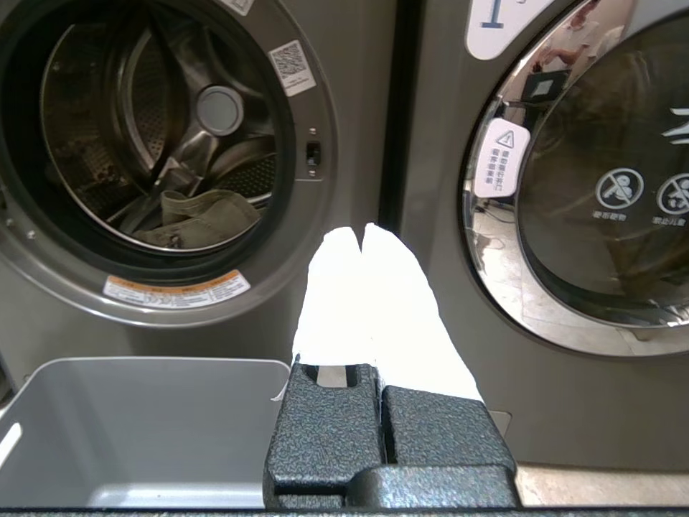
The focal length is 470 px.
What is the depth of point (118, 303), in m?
0.73
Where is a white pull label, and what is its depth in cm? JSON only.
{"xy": [500, 20], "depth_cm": 49.6}
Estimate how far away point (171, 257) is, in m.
0.75
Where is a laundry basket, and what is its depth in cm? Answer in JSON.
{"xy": [127, 431], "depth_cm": 75.9}
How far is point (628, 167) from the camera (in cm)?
57.3
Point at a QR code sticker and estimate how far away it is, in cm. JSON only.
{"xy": [289, 62], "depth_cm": 55.5}
